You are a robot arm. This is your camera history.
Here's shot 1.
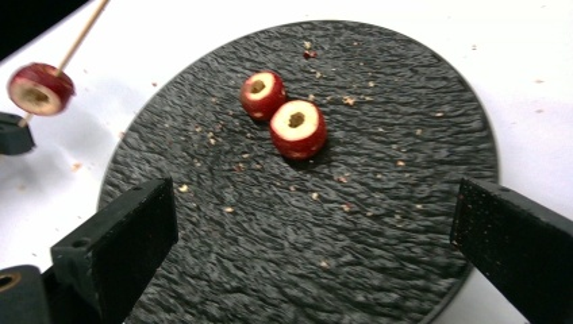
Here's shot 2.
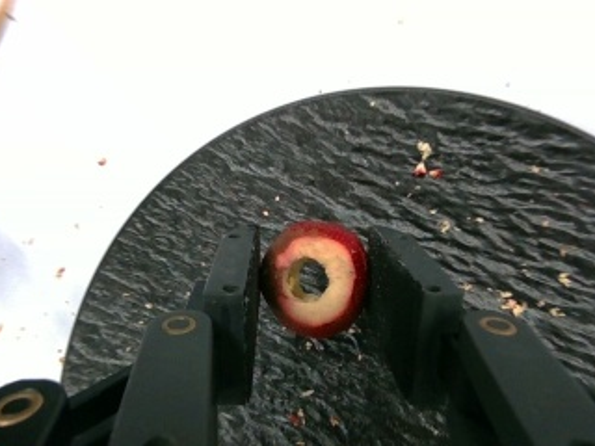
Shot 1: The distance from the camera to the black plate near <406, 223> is 12.6 cm.
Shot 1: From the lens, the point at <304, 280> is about 12.6 cm away.
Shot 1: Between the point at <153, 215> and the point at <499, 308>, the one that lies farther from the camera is the point at <499, 308>.
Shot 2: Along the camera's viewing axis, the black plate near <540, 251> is 12.4 cm out.
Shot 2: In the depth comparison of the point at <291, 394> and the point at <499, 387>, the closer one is the point at <499, 387>.
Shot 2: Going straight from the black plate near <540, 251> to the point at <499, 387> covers 8.6 cm.
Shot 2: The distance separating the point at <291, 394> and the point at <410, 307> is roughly 7.6 cm.
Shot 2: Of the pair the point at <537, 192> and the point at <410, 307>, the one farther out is the point at <537, 192>.
